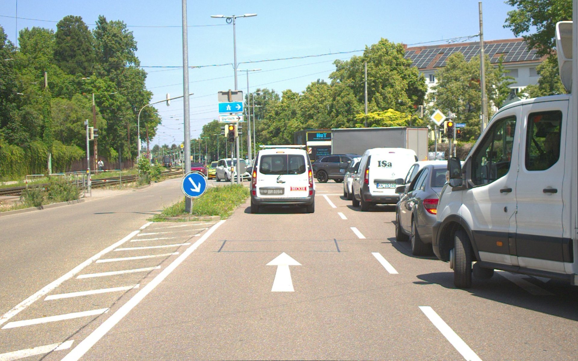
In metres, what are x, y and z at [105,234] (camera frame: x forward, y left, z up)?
(21.14, 3.71, -1.18)

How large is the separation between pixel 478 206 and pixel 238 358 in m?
4.77

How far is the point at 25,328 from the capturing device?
30.1 feet

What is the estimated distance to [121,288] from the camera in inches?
477

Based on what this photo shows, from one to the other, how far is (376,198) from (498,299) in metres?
17.4

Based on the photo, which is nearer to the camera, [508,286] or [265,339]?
[265,339]

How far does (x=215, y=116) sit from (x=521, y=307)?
128 ft

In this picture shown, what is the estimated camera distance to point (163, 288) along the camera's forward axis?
12.1 m

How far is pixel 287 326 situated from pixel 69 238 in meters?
11.7

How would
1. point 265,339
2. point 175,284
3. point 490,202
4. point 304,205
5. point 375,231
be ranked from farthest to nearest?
point 304,205, point 375,231, point 175,284, point 490,202, point 265,339

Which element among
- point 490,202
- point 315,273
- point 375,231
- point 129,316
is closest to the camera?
point 129,316

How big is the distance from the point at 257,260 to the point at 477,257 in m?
4.46

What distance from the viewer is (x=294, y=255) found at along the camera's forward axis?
53.3ft

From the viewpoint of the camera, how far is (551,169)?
10860mm

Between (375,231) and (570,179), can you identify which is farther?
(375,231)

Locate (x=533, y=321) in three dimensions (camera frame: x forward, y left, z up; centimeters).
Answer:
(983, -235, -137)

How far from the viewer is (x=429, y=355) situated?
8.06 m

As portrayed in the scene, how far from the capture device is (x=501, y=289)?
40.2 ft

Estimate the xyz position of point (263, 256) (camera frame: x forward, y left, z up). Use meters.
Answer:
(15.92, 0.36, -1.22)

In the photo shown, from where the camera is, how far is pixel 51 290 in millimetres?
11753

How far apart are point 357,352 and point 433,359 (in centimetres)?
66

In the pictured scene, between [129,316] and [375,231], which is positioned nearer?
[129,316]

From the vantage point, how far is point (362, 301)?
11.1m
